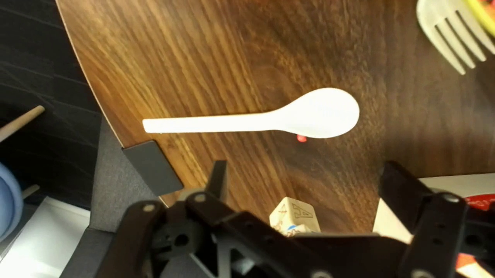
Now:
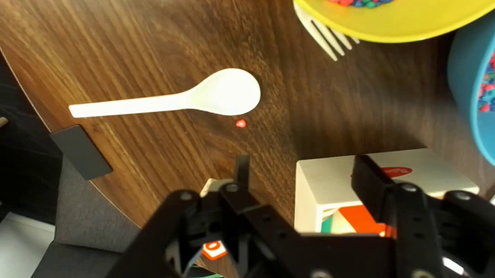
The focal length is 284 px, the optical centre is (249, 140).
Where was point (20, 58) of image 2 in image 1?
[98, 69]
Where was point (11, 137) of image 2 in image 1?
[48, 125]
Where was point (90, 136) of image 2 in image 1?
[164, 151]
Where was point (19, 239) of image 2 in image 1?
[56, 222]
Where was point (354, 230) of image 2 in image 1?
hidden
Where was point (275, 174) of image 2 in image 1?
[358, 194]
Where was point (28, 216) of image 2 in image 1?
[64, 200]
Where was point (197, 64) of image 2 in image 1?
[290, 76]
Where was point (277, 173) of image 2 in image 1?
[360, 193]
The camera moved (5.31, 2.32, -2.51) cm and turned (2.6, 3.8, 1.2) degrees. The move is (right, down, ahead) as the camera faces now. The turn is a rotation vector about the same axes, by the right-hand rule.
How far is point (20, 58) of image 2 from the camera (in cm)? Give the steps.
Same point in image 1: (98, 69)
Lens distortion: small
With the camera's turn undone = (98, 69) rotated by (-2.6, -3.8, -1.2) degrees = (73, 84)
Shift in x = 73 - 20 = 53 px
Pixels from centre = 73 - 249 = -176 px
Depth = (focal length * move right - pixels from centre * move ahead) / shift = (284 * 5.31 - (-176) * (-2.51)) / 53 = (1508.04 - 441.76) / 53 = 1066.28 / 53 = 20.1 cm
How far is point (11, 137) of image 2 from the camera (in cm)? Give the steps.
Same point in image 1: (48, 125)
Lens distortion: small
With the camera's turn undone = (48, 125) rotated by (-2.6, -3.8, -1.2) degrees = (18, 142)
Shift in x = 18 - 11 = 7 px, too small to triangulate
Estimated depth: about 123.6 cm
